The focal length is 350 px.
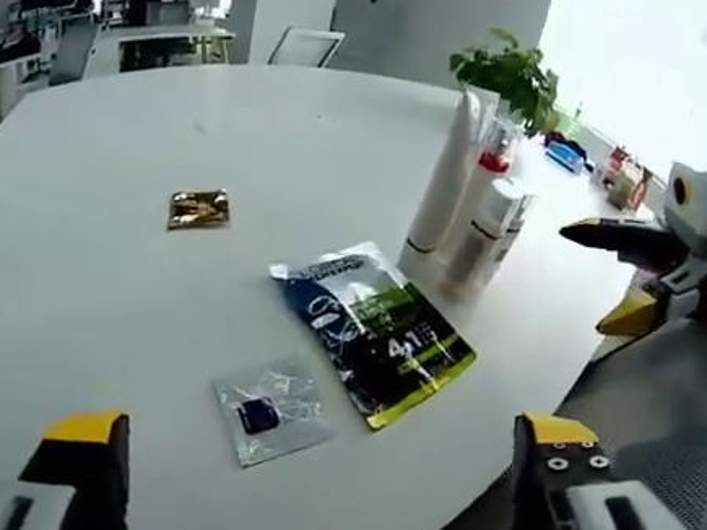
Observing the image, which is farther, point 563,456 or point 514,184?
point 514,184

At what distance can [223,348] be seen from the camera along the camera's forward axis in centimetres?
22.6

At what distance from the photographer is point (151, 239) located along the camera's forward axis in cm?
28.4

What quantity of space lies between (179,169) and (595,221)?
48.8 centimetres

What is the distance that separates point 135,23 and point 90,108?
3301 millimetres

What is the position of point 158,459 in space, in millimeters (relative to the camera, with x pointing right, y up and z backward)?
(-111, -116, -154)

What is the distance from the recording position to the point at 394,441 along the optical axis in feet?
0.683

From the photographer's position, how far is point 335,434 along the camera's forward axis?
0.202m

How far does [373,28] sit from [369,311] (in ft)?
11.502

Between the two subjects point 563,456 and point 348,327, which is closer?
point 563,456

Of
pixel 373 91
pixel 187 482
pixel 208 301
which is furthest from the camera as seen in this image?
pixel 373 91

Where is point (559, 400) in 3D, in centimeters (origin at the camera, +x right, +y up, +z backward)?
(20.1, -12.6, -26.5)

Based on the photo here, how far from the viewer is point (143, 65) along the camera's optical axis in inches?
93.75

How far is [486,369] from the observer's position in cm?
27.4

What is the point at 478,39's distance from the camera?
86.29 inches

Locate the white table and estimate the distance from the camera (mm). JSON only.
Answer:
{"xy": [93, 234], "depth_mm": 266}

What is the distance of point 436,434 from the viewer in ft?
0.715
